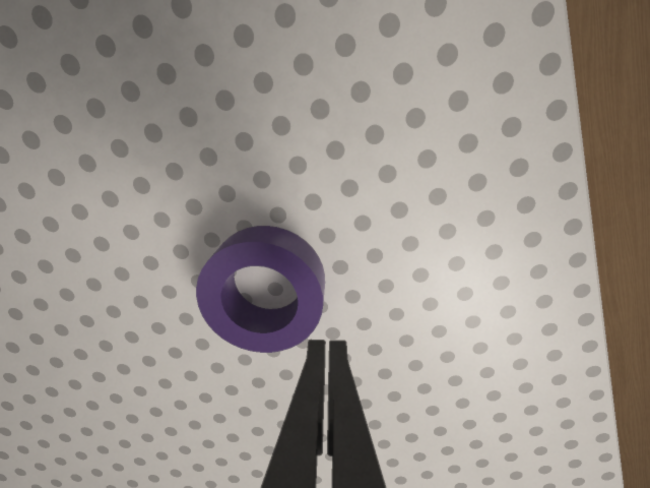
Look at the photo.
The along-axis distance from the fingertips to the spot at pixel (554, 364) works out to 48 mm.
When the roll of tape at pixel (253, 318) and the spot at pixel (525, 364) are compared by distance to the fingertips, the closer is the roll of tape.
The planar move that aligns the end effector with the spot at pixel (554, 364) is 112 mm right and 43 mm down.
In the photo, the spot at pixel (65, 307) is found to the left of the gripper.
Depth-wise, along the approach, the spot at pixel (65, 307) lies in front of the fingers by 53 mm.
